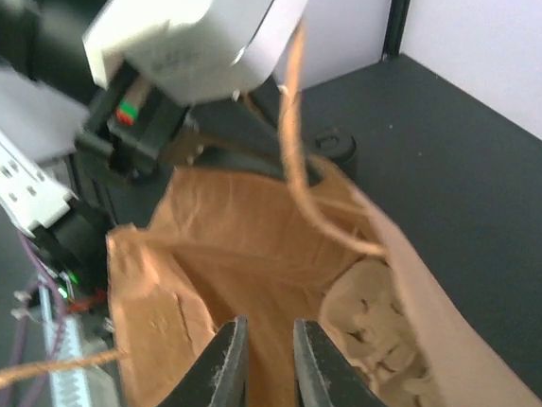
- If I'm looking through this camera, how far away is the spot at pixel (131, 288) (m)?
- 0.262 m
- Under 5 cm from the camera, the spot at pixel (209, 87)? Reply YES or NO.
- NO
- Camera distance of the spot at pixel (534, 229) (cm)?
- 54.4 cm
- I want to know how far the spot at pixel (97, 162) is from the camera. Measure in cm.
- 14.0 cm
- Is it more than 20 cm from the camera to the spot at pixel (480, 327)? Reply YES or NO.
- YES
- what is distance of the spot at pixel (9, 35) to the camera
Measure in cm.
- 13.8 cm
